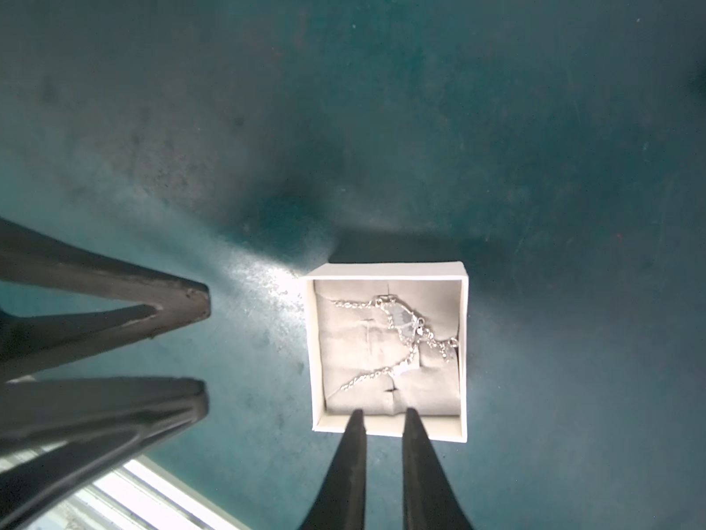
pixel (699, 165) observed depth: 4.5 inches
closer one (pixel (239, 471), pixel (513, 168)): pixel (513, 168)
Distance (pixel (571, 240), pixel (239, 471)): 9.3 inches
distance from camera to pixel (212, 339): 7.6 inches
